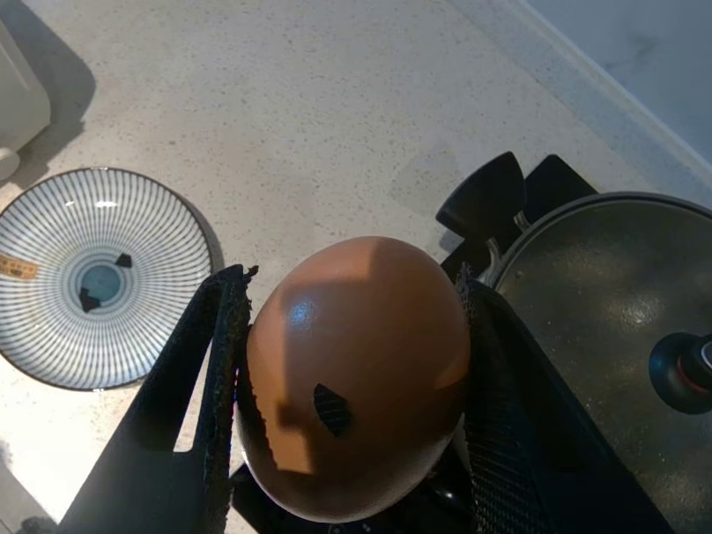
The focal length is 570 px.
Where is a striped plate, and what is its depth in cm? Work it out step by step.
Location: (94, 254)
Edges: (24, 372), (146, 177)
Size in the image = √((146 − 24)² + (372 − 177)²) = 230 px
Actual size ≈ 17.9 cm
Depth = focal length × actual size / size in the image = 570 × 17.9 / 230 = 44.4 cm
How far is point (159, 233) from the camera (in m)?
0.46
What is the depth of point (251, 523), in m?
0.43
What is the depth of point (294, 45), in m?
0.52
